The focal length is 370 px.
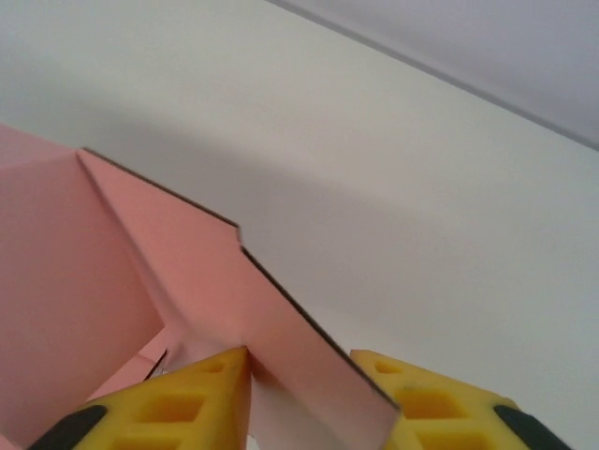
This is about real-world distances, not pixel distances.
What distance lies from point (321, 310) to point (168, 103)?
251 millimetres

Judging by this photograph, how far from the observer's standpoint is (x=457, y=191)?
394mm

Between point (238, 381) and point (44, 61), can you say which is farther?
point (44, 61)

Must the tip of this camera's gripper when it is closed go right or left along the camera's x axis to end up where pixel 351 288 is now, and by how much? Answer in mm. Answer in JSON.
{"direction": "right", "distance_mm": 43}

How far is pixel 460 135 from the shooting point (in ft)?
1.423

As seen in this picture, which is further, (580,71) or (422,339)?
(580,71)

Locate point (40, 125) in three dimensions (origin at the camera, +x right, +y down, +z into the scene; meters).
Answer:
(-0.234, -0.089, 0.325)

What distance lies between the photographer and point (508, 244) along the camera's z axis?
37.7 centimetres

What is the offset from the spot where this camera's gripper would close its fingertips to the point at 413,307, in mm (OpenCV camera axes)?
(98, 38, 230)

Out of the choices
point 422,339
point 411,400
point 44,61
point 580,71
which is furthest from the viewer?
point 580,71

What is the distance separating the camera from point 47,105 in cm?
33.5

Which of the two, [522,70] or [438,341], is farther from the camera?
[522,70]

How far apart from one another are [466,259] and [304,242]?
0.163 metres

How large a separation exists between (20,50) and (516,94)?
1.928 feet

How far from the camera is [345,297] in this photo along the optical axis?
315 millimetres

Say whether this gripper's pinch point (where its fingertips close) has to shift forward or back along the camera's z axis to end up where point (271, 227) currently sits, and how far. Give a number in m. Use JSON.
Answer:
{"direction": "forward", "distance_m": 0.236}

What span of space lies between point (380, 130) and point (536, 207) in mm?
196

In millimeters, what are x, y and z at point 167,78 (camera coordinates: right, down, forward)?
(-140, -152, 379)

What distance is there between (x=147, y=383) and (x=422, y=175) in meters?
0.369

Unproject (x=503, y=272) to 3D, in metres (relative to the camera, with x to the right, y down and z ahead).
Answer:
(0.200, 0.047, 0.360)

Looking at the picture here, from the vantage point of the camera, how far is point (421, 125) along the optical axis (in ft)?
1.402

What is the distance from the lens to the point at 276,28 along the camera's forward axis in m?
0.450

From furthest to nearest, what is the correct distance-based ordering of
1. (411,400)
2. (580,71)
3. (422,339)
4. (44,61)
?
(580,71)
(44,61)
(422,339)
(411,400)

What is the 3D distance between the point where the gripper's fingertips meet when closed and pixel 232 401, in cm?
2.8

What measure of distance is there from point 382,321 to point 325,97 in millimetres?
253

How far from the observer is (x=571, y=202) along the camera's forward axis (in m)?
0.423

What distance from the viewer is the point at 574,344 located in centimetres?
34.1
